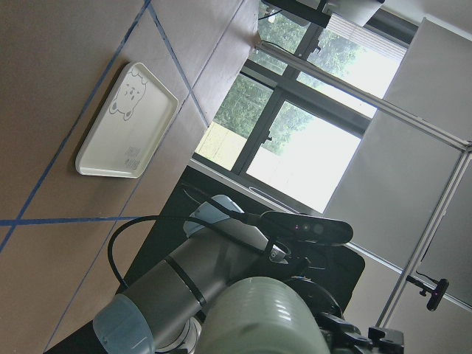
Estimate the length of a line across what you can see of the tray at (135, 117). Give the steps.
True size: about 22.5 cm
Edges: (103, 176), (156, 78)
Size in the image = sqrt((156 - 103)^2 + (176 - 78)^2) = 111 px
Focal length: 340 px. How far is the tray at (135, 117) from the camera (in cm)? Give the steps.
Distance = focal length * true size / size in the image = 340 * 22.5 / 111 = 68.9 cm
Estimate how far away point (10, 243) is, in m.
0.53
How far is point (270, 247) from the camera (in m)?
0.44
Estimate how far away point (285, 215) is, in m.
0.45
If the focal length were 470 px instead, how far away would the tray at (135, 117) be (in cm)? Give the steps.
Distance = focal length * true size / size in the image = 470 * 22.5 / 111 = 95.3 cm
